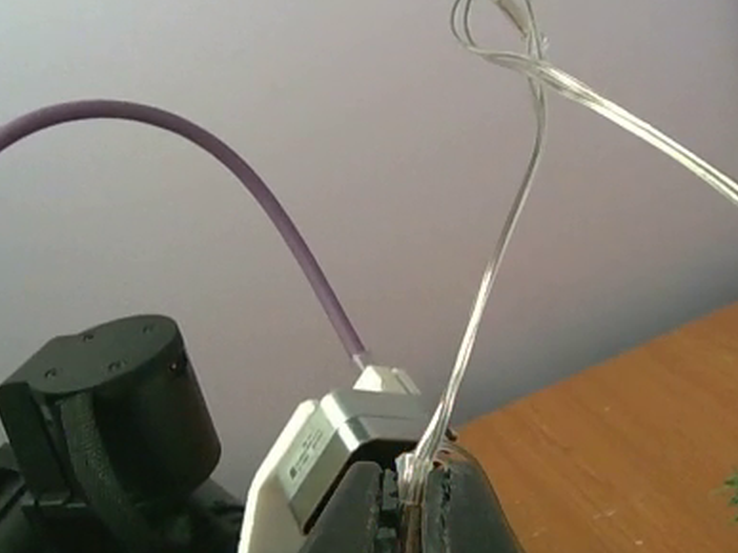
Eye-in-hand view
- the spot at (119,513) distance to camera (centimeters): 27.2
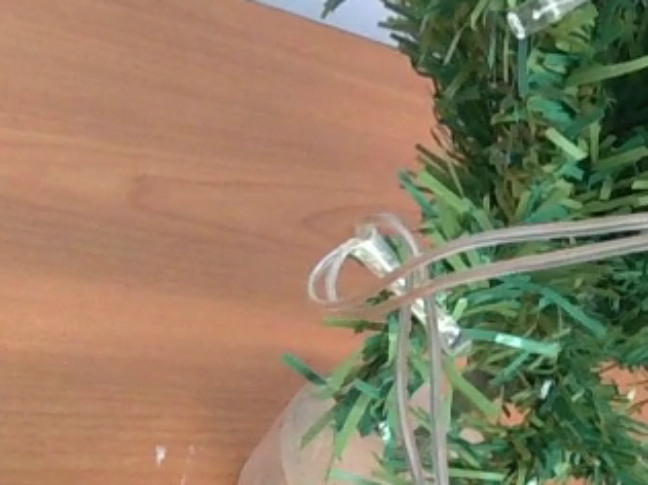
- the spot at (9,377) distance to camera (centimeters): 31.8
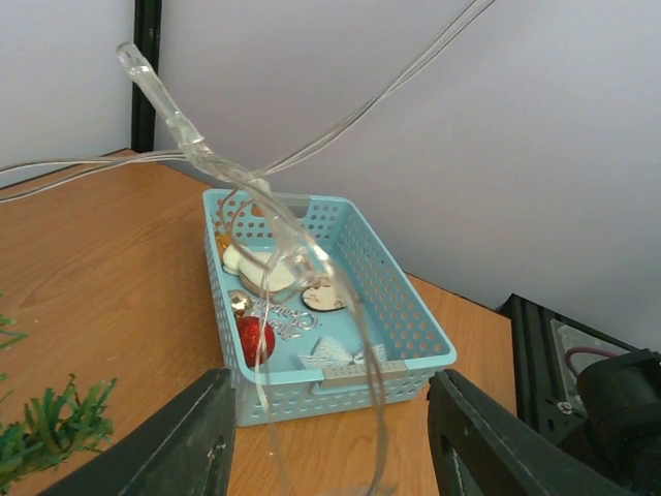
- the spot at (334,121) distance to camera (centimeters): 63.8
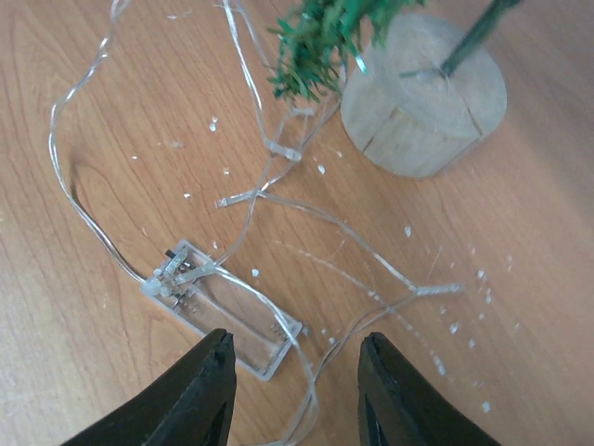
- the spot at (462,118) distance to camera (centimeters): 20.9
